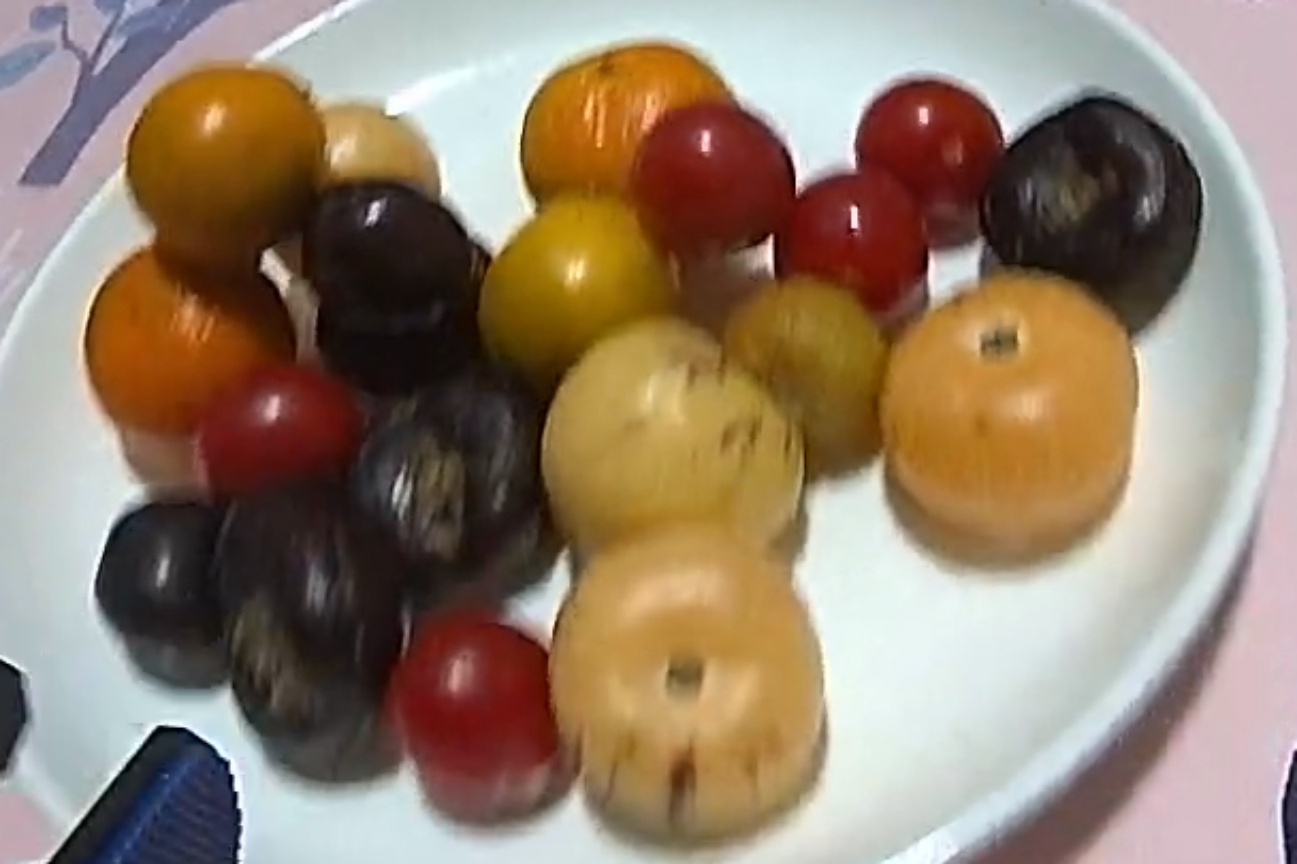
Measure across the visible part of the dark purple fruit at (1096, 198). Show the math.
Real size ≈ 4.0 cm
Edges: (1003, 152), (1196, 248)
Size in pixels = √((1196 − 1003)² + (248 − 152)²) = 216 px
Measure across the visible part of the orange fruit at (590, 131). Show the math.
Real size ≈ 4.2 cm
Edges: (527, 189), (681, 48)
Size in pixels = √((681 − 527)² + (189 − 48)²) = 209 px
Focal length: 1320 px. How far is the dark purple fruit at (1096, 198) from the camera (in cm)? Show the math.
Distance from the camera = focal length × real size ÷ size in pixels = 1320 × 4.0 ÷ 216 = 24.4 cm
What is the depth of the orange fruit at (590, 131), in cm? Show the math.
Distance from the camera = focal length × real size ÷ size in pixels = 1320 × 4.2 ÷ 209 = 26.5 cm
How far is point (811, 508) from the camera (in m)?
0.229
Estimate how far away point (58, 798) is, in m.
0.179
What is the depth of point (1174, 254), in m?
0.226
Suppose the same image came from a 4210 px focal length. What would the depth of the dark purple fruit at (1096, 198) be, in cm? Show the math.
Distance from the camera = focal length × real size ÷ size in pixels = 4210 × 4.0 ÷ 216 = 78.0 cm
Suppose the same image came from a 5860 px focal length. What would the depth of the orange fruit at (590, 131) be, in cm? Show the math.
Distance from the camera = focal length × real size ÷ size in pixels = 5860 × 4.2 ÷ 209 = 117.8 cm
